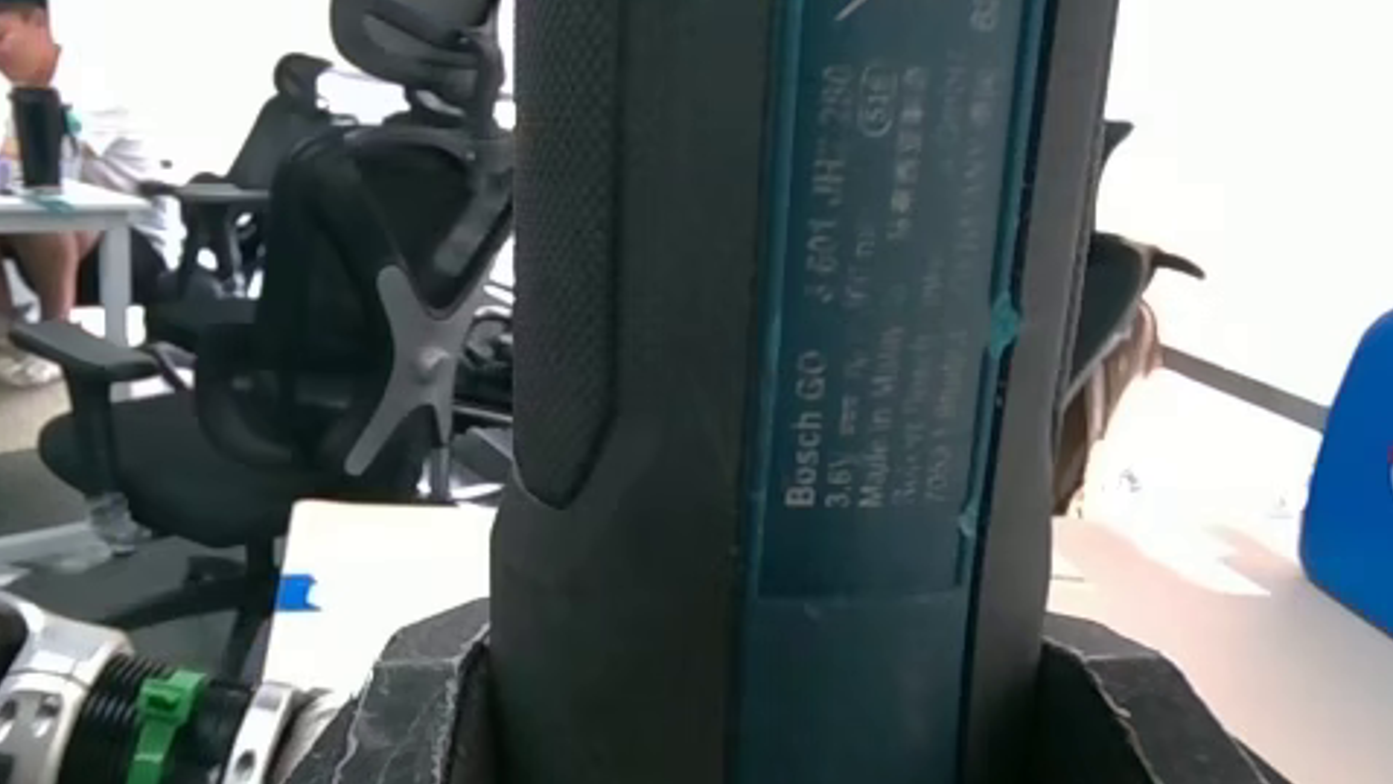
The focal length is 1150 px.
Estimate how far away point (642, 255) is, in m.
0.060
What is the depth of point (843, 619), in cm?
6.4
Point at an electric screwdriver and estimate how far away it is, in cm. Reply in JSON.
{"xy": [817, 30], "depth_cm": 5.6}
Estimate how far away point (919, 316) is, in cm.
6.0
